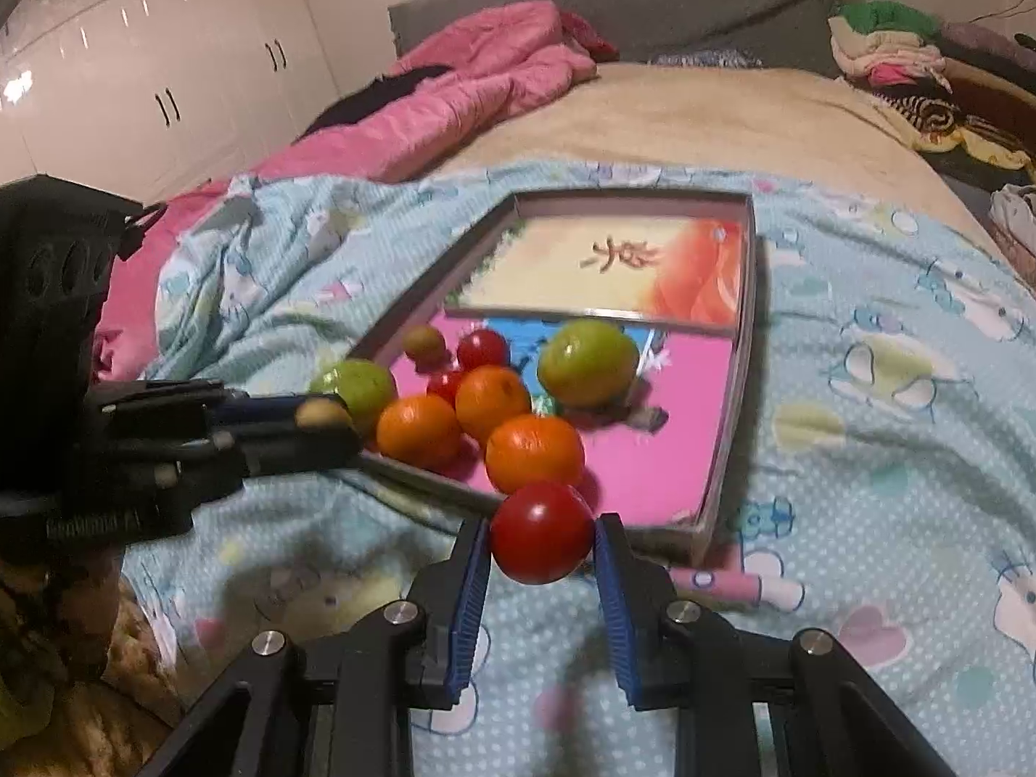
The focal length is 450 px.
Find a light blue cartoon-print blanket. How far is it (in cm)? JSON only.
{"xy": [918, 511], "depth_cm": 14.5}
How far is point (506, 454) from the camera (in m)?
0.172
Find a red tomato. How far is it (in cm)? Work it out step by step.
Pixel: (543, 527)
Edge pixels: (497, 562), (585, 503)
Size in the image = √((585 − 497)² + (562 − 503)²) = 106 px
True size ≈ 2.8 cm
Depth = focal length × true size ÷ size in the image = 450 × 2.8 ÷ 106 = 11.9 cm
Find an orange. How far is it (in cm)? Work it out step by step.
Pixel: (531, 449)
Edge pixels: (485, 458), (583, 446)
Size in the image = √((583 − 485)² + (458 − 446)²) = 99 px
True size ≈ 3.9 cm
Depth = focal length × true size ÷ size in the image = 450 × 3.9 ÷ 99 = 17.7 cm
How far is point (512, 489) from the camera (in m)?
0.170
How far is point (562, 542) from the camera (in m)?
0.111
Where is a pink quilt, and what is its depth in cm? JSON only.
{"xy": [514, 59], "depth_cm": 114.2}
